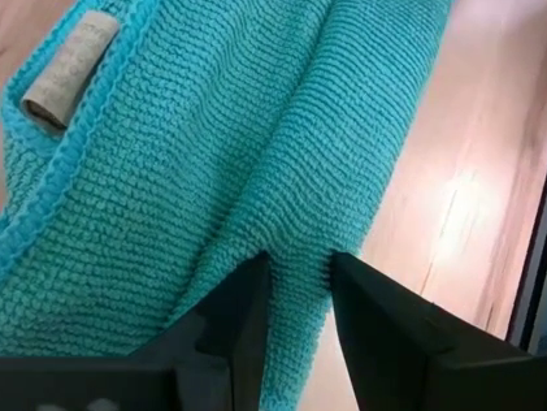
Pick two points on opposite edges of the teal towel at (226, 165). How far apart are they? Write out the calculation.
Physical span: about 9.8 cm
Endpoints: (3, 95), (375, 213)
Apparent span = sqrt((375 - 3)^2 + (213 - 95)^2) = 390 px
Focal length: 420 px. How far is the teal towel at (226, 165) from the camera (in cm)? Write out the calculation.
Depth = focal length * physical span / apparent span = 420 * 9.8 / 390 = 10.6 cm
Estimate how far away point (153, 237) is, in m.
0.105
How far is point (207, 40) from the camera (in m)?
0.114
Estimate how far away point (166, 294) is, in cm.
10.7
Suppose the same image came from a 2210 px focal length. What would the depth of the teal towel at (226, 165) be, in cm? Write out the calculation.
Depth = focal length * physical span / apparent span = 2210 * 9.8 / 390 = 55.5 cm
